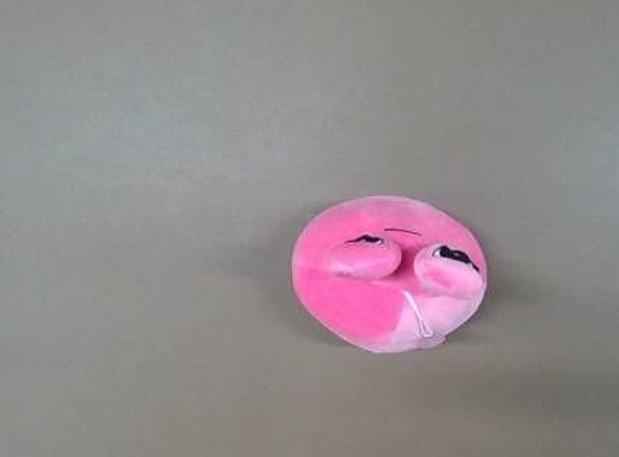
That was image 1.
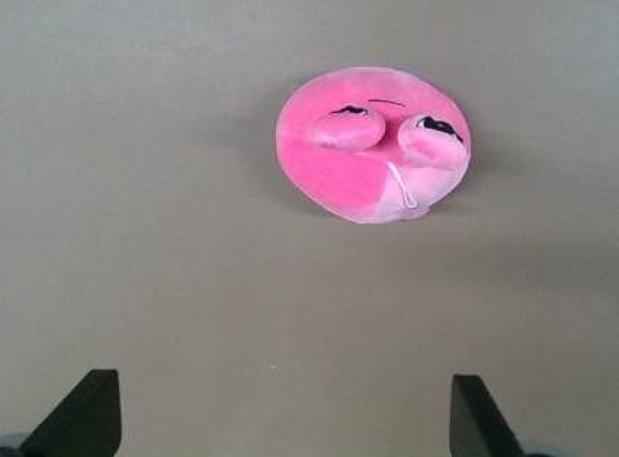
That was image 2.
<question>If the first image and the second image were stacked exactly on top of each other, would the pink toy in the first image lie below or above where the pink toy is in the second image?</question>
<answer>below</answer>
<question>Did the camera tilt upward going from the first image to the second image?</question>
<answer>no</answer>
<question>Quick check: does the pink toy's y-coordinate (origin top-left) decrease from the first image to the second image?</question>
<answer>yes</answer>
